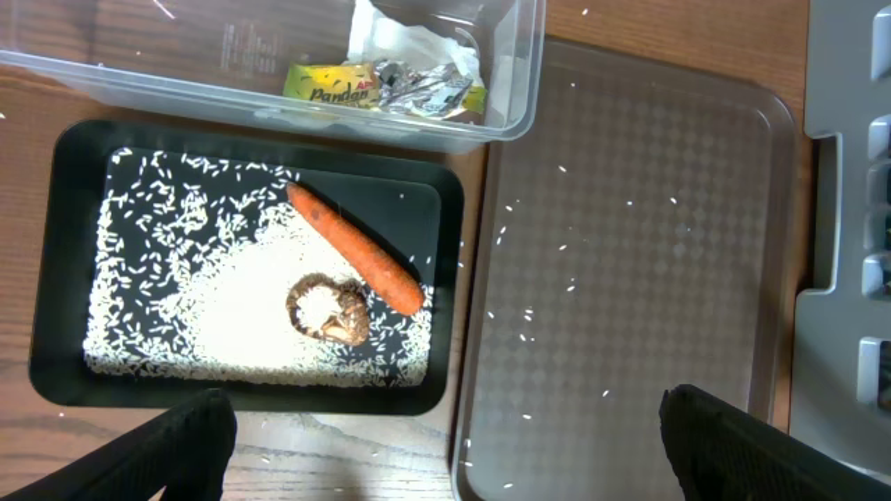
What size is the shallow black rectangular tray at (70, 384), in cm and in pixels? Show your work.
Actual size ≈ 28.8 cm
Edge pixels: (42, 258), (452, 297)
Size in the image = √((452 − 42)² + (297 − 258)²) = 412 px
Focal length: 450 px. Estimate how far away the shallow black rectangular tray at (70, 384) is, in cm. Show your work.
Distance from the camera = focal length × actual size / size in the image = 450 × 28.8 / 412 = 31.5 cm
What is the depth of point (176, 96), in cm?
26.6
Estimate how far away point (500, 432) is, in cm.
38.2
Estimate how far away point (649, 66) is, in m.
0.410
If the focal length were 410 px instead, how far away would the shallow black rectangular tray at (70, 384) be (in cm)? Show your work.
Distance from the camera = focal length × actual size / size in the image = 410 × 28.8 / 412 = 28.7 cm
